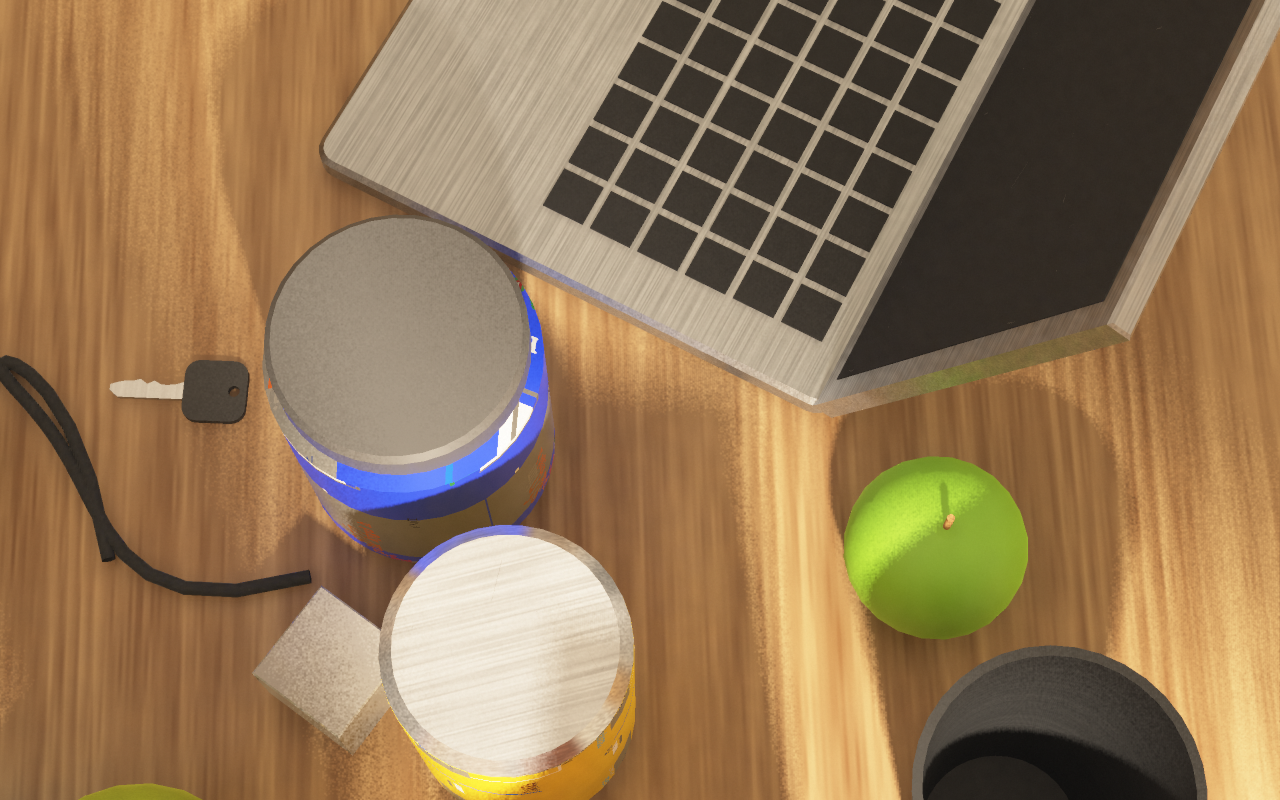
Q1. Who's closer to the camera, the can located at (511, 666) or the key located at (198, 391)?
A1. can

Q2. So how far away from us is the spot at (366, 405) in this picture? (in millimeters) Just the number.
A2. 634

Q3. In this picture, how far from the camera is the spot at (777, 289)? (in millimeters) Just the number.
A3. 755

Q4. When you look at this photo, can you tell me which of the two, the spot at (266, 28) or the spot at (503, 691), is positioned farther away from the camera that took it?
A4. spot at (266, 28)

Q5. How far does the camera sit from the block located at (329, 670)? (in millimeters) Just the number.
A5. 690

